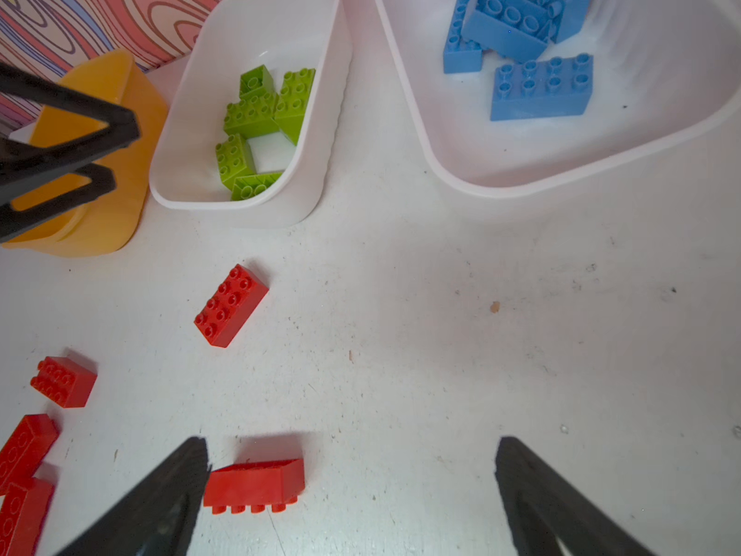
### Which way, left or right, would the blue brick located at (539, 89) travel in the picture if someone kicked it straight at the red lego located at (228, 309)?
left

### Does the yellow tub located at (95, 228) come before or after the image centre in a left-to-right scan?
before

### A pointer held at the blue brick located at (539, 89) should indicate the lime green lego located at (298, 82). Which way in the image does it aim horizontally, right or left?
left

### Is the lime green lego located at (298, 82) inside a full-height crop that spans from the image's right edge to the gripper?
no

